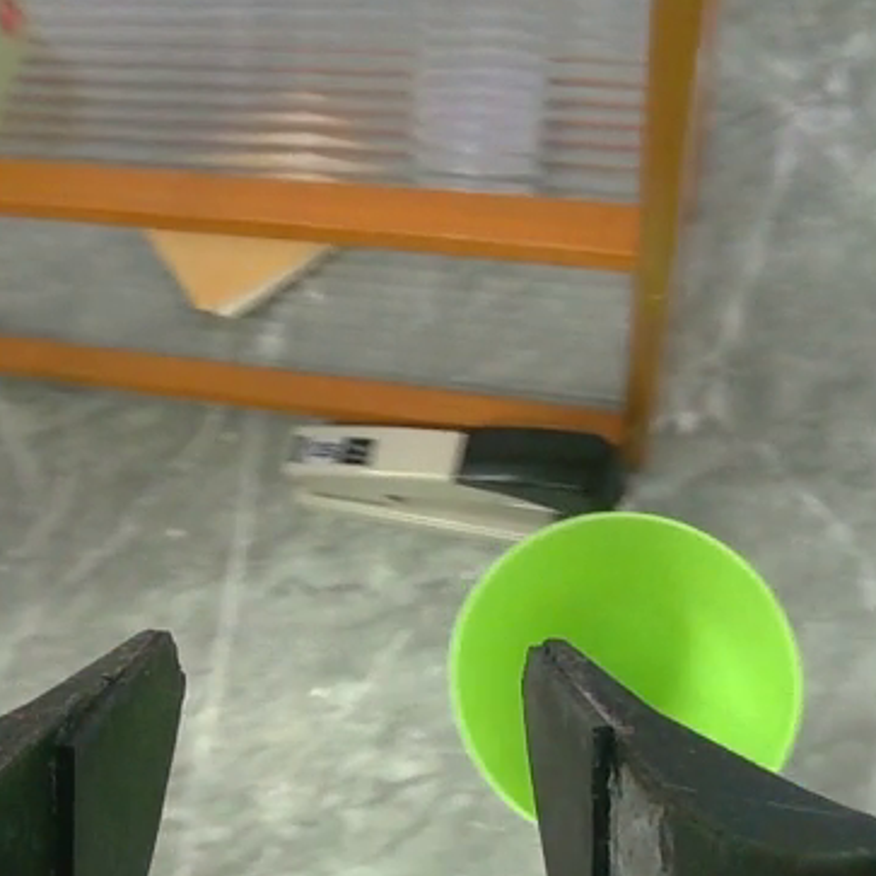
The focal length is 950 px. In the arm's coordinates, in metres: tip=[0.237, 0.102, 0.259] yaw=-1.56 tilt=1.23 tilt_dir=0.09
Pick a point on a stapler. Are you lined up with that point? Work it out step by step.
Stapler: pixel (495, 479)
Going straight down, the gripper lands at: (458, 738)
Error right in the picture ≈ 0.002 m
Error up in the picture ≈ 0.115 m
Picture right, in the arm's axes = (cos(yaw), sin(yaw)) = (cos(-1.56), sin(-1.56)) = (0.011, -1.000)
Picture up, in the arm's axes = (-sin(yaw), cos(yaw)) = (1.000, 0.011)
Move = error right · picture right + error up · picture up = 0.002 · (0.011, -1.000) + 0.115 · (1.000, 0.011) = (0.115, -0.001) m
Target = tip + move = (0.237, 0.102) + (0.115, -0.001) = (0.352, 0.101) m
Length of the move = √(0.115² + (-0.001)²) = 0.115 m
Lined up (within 0.02 m)? 0.115 ≥ 0.02, so no
